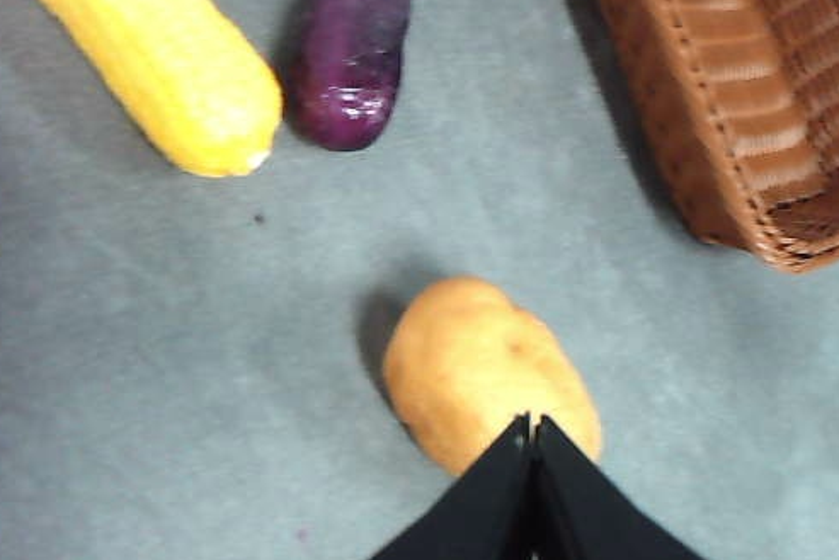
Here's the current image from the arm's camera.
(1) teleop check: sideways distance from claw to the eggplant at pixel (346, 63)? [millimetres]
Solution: 66mm left, approximately.
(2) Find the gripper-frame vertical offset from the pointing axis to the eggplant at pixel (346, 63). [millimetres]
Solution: For the arm to point straight at the eggplant at pixel (346, 63), its up/down shift in the gripper's frame is 49mm up.
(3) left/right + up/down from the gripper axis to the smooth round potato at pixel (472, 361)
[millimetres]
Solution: It's 20mm left and 41mm down in the gripper's frame.
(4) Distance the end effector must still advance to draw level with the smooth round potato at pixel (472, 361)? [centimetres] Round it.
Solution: Approximately 11cm.
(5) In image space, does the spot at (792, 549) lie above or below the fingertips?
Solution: In the frame, the spot at (792, 549) is below the fingertips.
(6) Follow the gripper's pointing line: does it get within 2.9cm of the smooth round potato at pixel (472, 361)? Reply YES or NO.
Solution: NO.
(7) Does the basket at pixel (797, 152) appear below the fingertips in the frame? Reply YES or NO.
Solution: NO.
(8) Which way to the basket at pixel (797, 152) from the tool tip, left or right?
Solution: Right!
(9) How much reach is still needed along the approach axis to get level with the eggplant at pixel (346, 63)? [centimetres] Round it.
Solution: 17cm.
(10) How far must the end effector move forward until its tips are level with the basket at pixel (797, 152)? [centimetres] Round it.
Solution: The basket at pixel (797, 152): 36cm.
